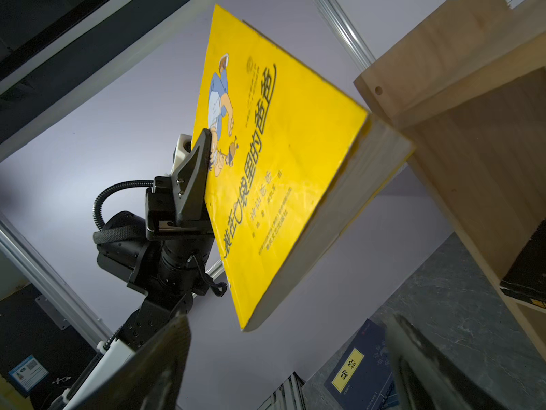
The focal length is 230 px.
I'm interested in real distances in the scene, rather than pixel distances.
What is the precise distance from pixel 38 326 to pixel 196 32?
87.0cm

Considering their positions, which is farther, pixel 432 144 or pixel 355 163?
pixel 432 144

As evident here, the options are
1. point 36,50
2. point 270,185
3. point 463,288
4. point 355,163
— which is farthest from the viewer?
point 36,50

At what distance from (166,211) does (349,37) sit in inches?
28.34

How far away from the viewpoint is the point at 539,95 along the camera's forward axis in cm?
23.9

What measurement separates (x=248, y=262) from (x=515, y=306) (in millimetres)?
304

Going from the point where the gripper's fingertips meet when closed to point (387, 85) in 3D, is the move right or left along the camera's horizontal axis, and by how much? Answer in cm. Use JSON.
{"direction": "right", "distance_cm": 10.8}

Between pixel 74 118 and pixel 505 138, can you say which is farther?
pixel 74 118

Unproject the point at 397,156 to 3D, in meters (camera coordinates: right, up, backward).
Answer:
(0.052, 0.019, -0.093)

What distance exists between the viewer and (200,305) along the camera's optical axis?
25.94 inches

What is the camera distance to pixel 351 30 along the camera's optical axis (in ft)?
2.142

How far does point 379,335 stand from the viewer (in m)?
0.546

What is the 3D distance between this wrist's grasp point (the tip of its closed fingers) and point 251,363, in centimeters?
69.6

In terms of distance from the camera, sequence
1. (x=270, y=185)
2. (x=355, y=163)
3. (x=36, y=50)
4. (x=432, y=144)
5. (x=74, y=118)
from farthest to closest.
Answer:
(x=36, y=50), (x=74, y=118), (x=432, y=144), (x=270, y=185), (x=355, y=163)

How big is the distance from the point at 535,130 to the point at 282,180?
0.325 meters

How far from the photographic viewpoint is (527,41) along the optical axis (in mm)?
106

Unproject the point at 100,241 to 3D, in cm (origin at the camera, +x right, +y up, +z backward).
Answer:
(-20.9, -4.0, -29.4)

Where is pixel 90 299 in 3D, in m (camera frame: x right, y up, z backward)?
(-0.476, -0.231, -0.644)

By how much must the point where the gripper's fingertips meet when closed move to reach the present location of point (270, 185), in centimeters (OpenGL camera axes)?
(-0.6, 5.8, -3.1)

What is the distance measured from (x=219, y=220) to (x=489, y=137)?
292 millimetres

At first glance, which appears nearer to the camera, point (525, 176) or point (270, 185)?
point (270, 185)

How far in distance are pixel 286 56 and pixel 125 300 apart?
0.739 metres

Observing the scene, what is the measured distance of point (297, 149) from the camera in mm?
105

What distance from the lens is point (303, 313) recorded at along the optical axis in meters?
0.679

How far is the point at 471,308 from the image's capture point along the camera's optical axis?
467 millimetres

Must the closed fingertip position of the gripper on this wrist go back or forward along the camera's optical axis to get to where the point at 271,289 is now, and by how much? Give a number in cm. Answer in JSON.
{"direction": "forward", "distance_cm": 3.3}

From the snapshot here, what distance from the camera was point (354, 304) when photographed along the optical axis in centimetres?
68.6
